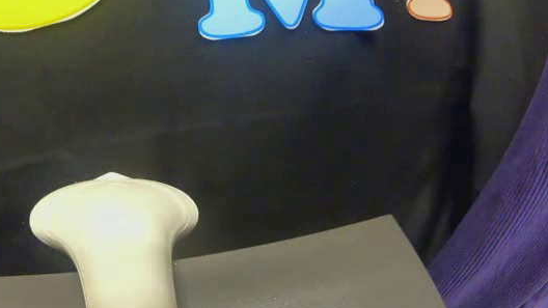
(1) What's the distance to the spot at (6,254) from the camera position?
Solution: 553mm
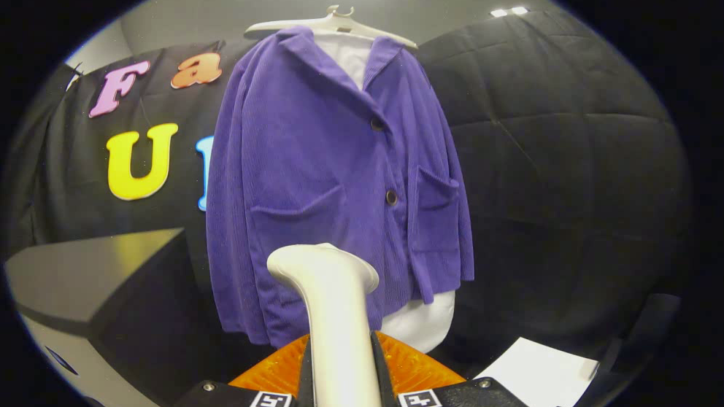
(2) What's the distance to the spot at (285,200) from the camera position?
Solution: 288mm
